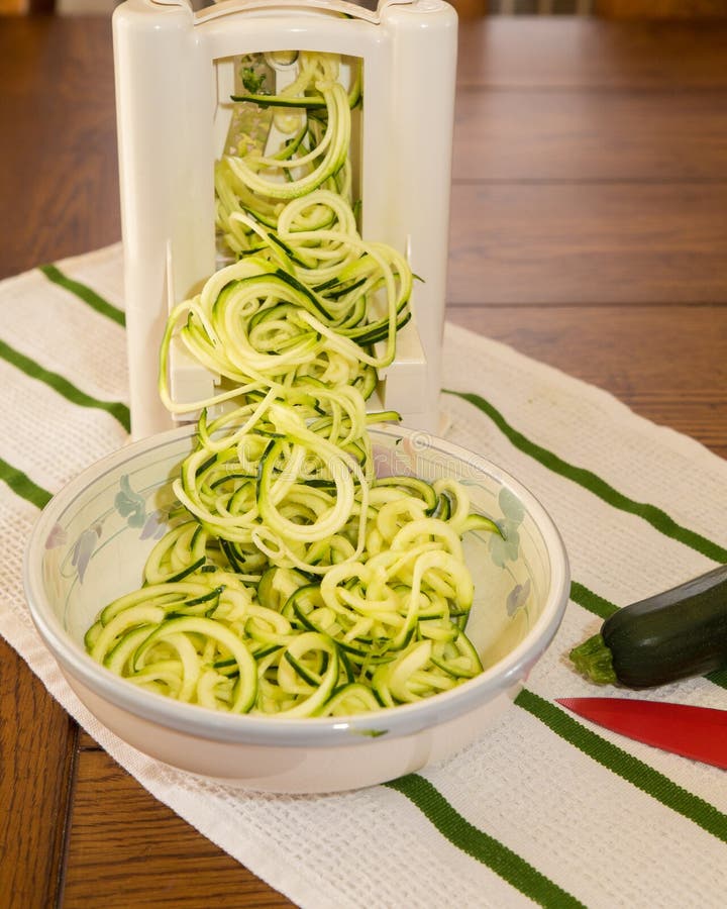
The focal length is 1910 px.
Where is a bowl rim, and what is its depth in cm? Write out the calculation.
Position in the image: (293, 726)
Opposite edges: (34, 621), (551, 633)
Apparent size = sqrt((551 - 34)^2 + (633 - 621)^2) = 517 px
Actual size ≈ 20.1 cm
Distance = focal length * actual size / apparent size = 1910 * 20.1 / 517 = 74.3 cm
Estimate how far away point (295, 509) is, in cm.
88.0
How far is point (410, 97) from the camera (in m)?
0.935
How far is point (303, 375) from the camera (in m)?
0.911
